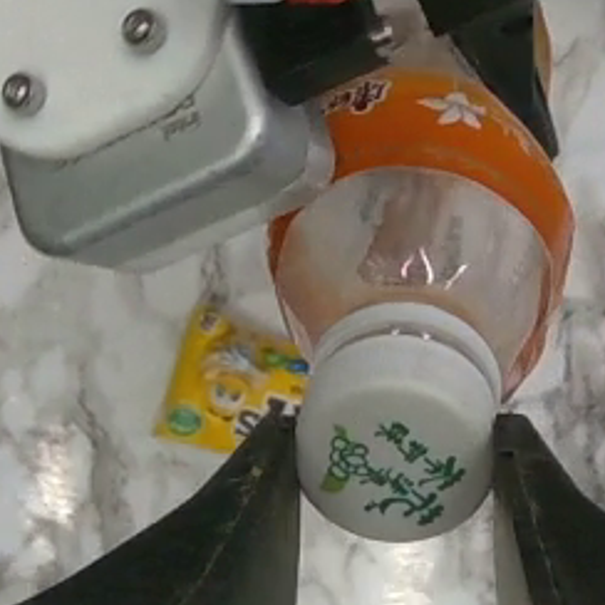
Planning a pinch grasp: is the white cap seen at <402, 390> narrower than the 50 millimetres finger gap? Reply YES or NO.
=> YES
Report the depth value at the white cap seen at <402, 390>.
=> It's 13.2 centimetres away.
